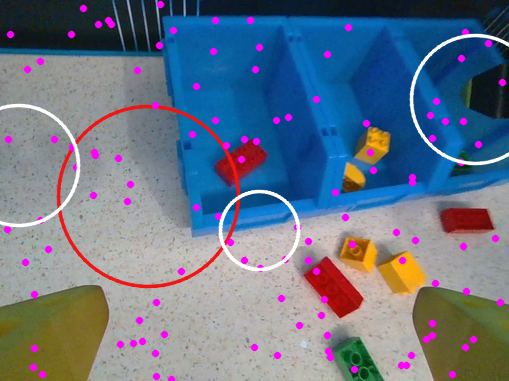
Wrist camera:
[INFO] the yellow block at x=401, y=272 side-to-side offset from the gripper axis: right: 0.169 metres
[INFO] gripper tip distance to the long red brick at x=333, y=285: 0.280 metres
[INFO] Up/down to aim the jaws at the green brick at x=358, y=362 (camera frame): down
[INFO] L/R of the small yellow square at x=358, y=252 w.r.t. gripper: right
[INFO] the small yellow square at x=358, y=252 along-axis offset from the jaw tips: 0.242 metres
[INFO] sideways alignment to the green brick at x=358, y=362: right: 0.107 metres
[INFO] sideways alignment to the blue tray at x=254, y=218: left: 0.005 metres
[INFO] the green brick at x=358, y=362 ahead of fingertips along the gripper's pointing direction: 0.142 metres
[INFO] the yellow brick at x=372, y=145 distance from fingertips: 0.375 metres
